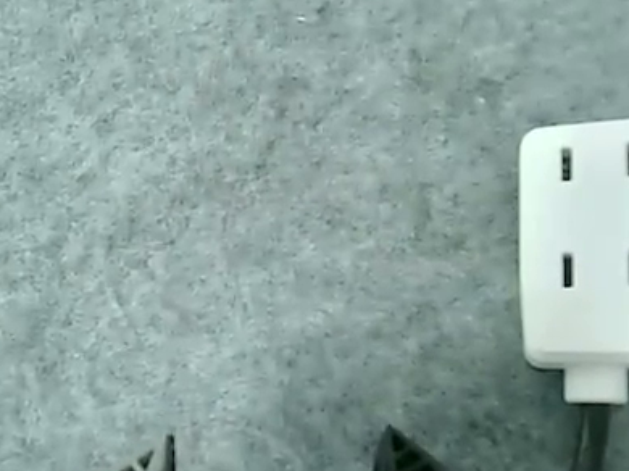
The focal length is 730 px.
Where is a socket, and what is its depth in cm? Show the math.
Position in the image: (599, 242)
Opposite edges: (599, 121), (606, 402)
Size in the image = √((606 − 599)² + (402 − 121)²) = 281 px
Physical size ≈ 5.6 cm
Depth = focal length × physical size ÷ size in the image = 730 × 5.6 ÷ 281 = 14.5 cm
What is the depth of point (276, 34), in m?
0.207
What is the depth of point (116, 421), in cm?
18.2
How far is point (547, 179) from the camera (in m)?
0.148
